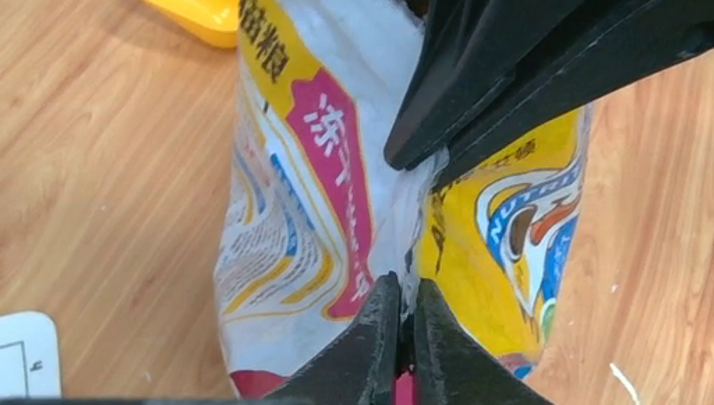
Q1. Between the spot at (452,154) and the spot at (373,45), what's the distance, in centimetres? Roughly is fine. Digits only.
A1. 4

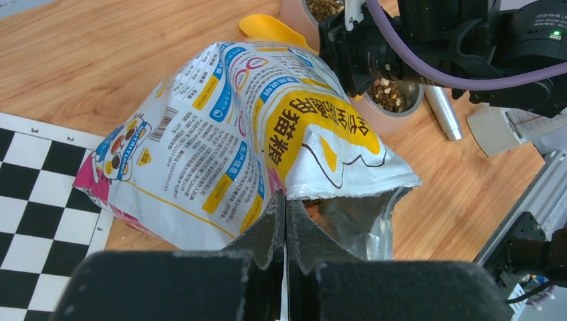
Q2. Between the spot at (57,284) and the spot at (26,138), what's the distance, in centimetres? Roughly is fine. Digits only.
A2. 17

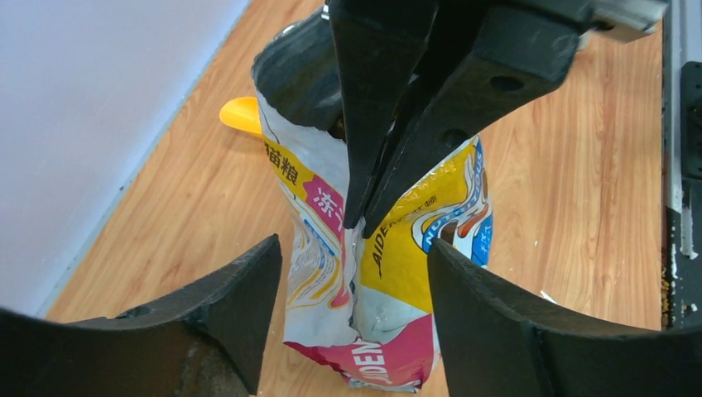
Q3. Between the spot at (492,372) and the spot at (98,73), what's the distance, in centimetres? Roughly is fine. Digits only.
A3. 58

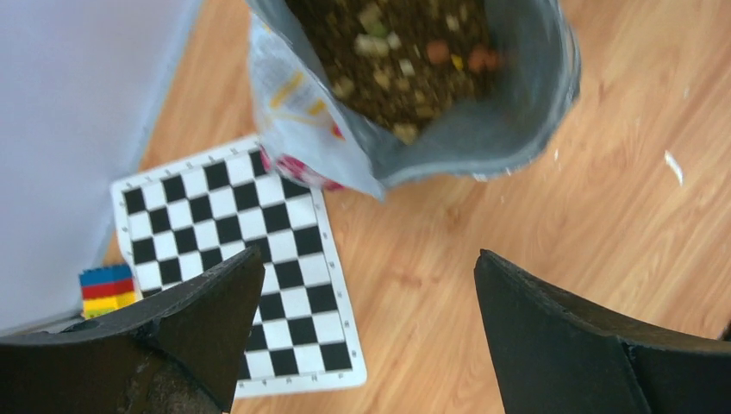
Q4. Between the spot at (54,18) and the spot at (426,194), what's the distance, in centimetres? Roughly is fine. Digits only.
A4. 44

